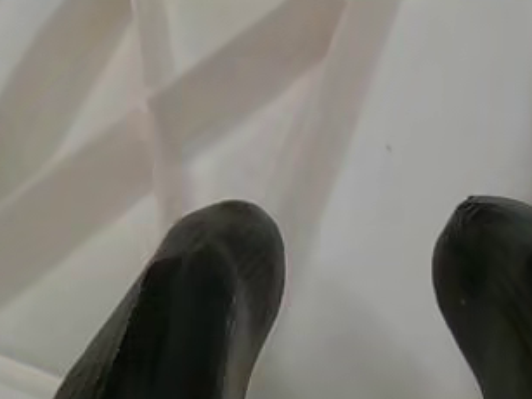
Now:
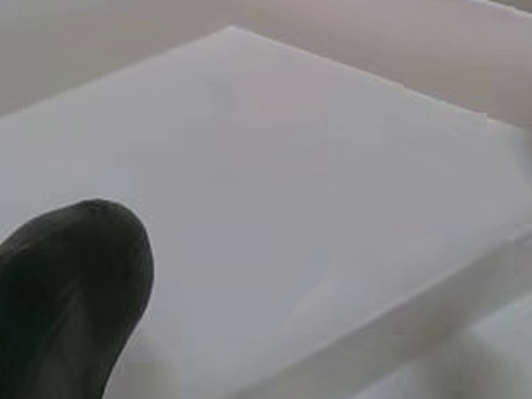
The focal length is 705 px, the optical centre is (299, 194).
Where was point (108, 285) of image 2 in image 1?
on the gripper
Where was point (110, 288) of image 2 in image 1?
on the gripper
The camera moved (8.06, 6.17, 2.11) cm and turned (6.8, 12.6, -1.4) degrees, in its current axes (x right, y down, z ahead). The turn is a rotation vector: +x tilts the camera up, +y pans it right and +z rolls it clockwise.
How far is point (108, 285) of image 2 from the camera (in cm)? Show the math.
Same point in image 1: it moves with the camera, so can't triangulate
Depth ~ 8.8 cm
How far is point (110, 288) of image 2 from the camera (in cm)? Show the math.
Same point in image 1: it moves with the camera, so can't triangulate
Depth ~ 8.8 cm
